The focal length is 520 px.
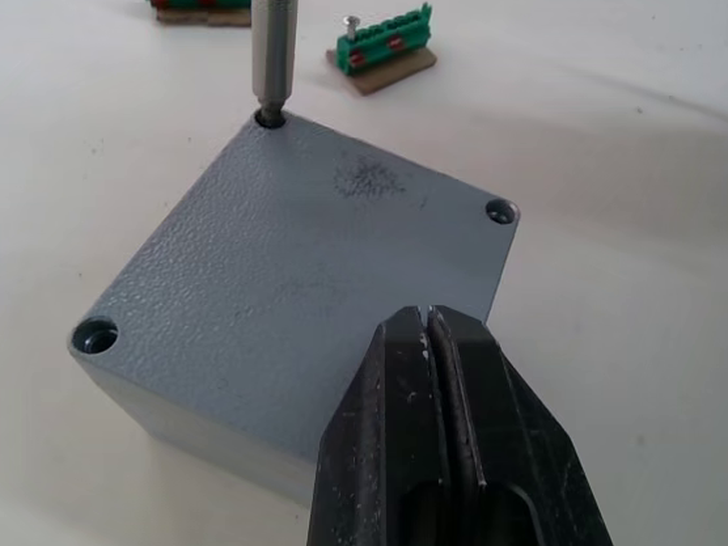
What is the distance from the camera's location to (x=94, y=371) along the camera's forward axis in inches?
3.70

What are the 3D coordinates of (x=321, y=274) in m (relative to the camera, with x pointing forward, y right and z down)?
(0.107, -0.009, 0.000)

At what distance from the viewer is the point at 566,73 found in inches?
9.65

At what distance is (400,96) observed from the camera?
0.221 metres

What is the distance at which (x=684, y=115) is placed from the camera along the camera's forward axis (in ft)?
0.796

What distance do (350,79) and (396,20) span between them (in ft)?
0.107

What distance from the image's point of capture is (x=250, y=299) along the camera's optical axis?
4.01 inches

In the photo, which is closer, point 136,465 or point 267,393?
point 267,393

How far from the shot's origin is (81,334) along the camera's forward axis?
96 millimetres

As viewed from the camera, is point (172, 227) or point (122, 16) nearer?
point (172, 227)

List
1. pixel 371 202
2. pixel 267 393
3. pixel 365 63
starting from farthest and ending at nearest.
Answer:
pixel 365 63, pixel 371 202, pixel 267 393

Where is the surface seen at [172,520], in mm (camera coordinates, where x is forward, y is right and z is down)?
(126, -47, 61)

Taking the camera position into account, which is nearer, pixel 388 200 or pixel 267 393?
pixel 267 393

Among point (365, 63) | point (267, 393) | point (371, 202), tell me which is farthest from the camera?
point (365, 63)

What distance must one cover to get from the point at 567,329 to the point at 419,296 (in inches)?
3.30

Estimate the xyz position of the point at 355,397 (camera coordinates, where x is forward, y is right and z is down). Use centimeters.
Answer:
(7.7, -0.1, 1.9)

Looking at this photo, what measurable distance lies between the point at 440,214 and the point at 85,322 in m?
0.077

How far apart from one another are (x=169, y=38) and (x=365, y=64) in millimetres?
84

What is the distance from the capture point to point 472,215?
122 mm

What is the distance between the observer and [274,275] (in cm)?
10.5

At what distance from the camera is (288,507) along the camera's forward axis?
131mm

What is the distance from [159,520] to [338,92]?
169mm

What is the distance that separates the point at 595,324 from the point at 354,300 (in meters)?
0.105
